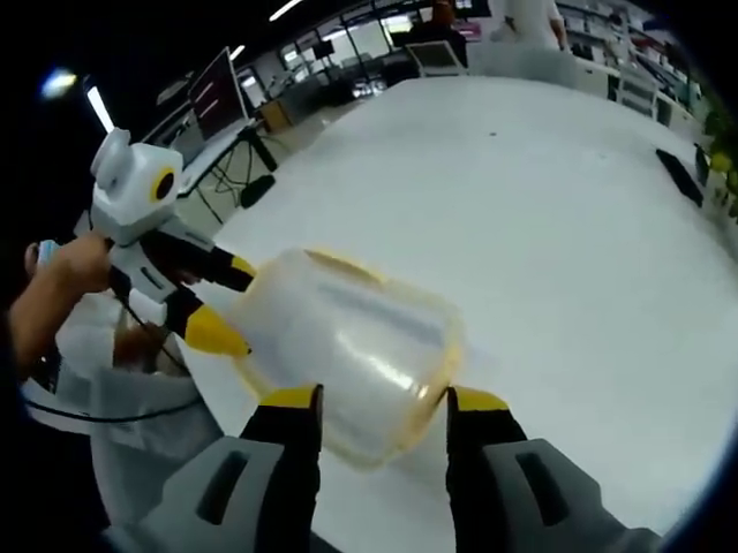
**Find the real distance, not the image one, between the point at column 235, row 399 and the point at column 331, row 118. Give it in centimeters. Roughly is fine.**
Somewhere around 403 cm.

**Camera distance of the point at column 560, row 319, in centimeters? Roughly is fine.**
Somewhere near 16 cm.

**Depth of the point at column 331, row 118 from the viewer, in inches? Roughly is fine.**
Looks like 125 in.

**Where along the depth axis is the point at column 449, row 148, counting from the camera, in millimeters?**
Roughly 348 mm.

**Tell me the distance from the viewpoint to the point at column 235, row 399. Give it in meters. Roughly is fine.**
About 0.22 m from the camera.

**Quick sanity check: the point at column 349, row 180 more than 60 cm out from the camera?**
no

